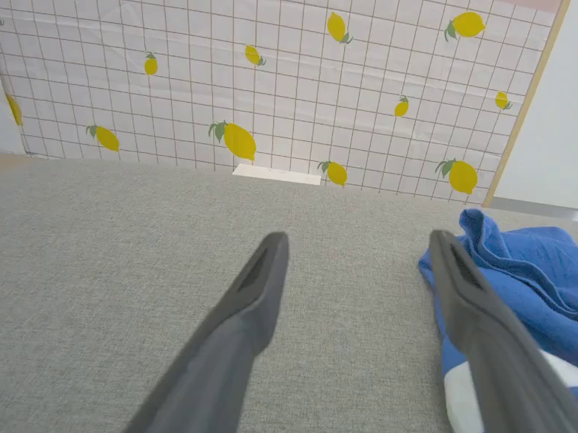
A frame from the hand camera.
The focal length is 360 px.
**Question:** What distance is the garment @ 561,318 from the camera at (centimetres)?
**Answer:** 18.9cm

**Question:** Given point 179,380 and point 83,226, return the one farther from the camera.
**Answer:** point 83,226

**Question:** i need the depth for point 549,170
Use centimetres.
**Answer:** 102.0cm

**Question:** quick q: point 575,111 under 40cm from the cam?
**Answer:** no

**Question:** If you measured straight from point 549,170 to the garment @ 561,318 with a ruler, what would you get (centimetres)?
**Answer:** 108.1cm

